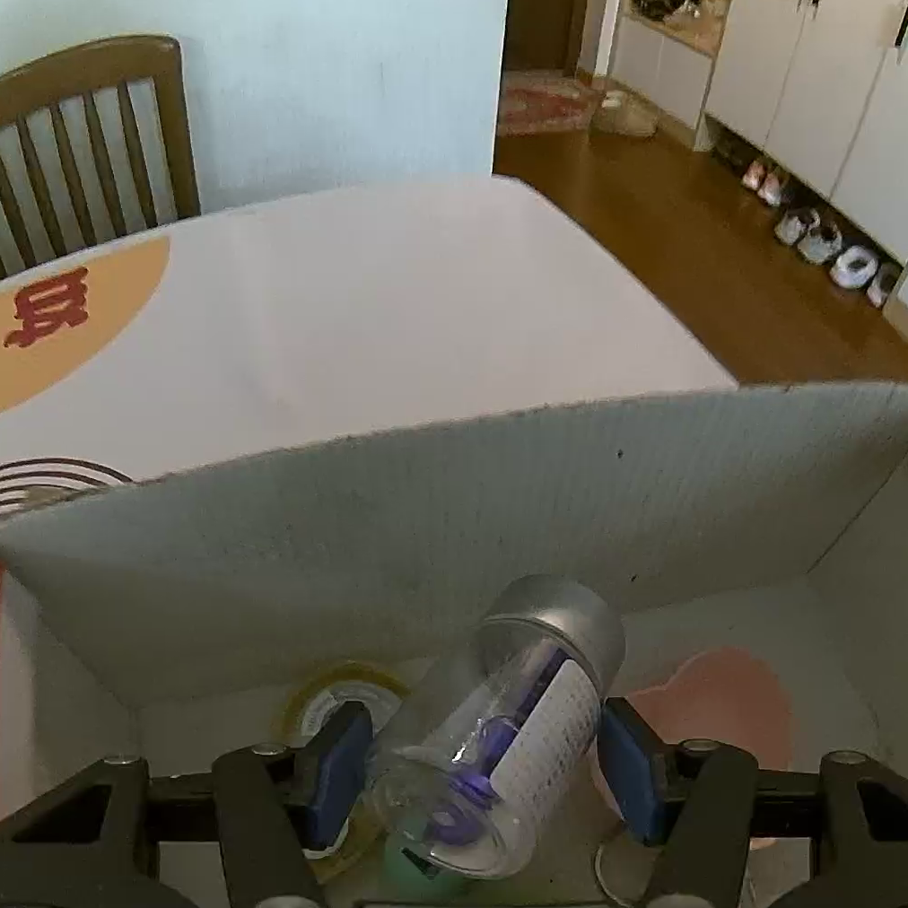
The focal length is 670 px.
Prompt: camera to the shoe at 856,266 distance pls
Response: 64.8 inches

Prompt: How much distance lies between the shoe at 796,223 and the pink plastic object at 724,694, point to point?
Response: 81.6 inches

